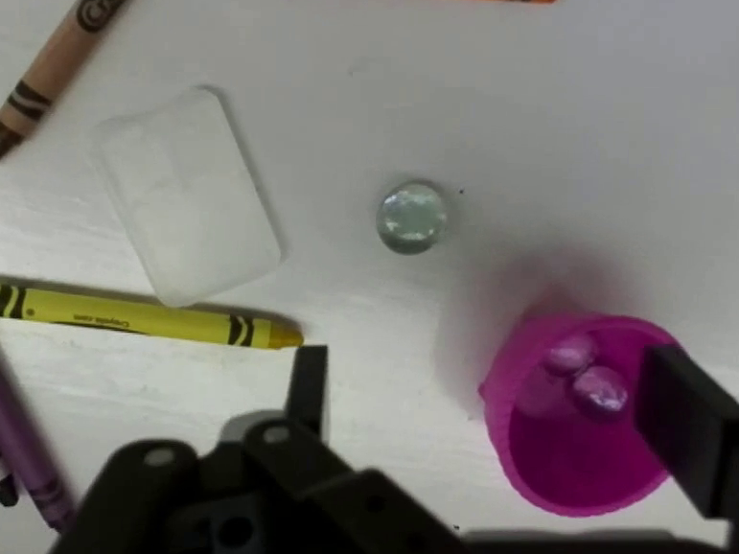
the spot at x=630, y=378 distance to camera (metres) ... 0.22
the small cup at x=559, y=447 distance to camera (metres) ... 0.22
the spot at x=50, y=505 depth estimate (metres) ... 0.20
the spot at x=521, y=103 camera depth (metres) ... 0.21
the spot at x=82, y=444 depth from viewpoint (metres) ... 0.21
